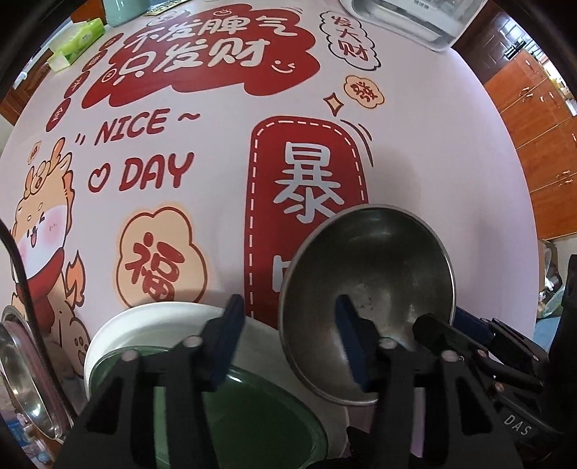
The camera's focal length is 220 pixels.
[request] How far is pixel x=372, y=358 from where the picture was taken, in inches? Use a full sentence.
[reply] In camera coordinates, pixel x=372, y=358 has a depth of 2.7 in.
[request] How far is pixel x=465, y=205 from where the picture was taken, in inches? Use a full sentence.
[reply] In camera coordinates, pixel x=465, y=205 has a depth of 7.5 in.
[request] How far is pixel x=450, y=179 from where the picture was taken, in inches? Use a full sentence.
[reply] In camera coordinates, pixel x=450, y=179 has a depth of 7.6 in.
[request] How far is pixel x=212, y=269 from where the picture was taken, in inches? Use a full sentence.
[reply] In camera coordinates, pixel x=212, y=269 has a depth of 5.9 in.
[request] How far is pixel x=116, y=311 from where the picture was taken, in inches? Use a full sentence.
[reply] In camera coordinates, pixel x=116, y=311 has a depth of 5.3 in.
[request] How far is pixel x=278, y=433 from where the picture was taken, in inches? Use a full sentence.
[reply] In camera coordinates, pixel x=278, y=433 has a depth of 4.0 in.
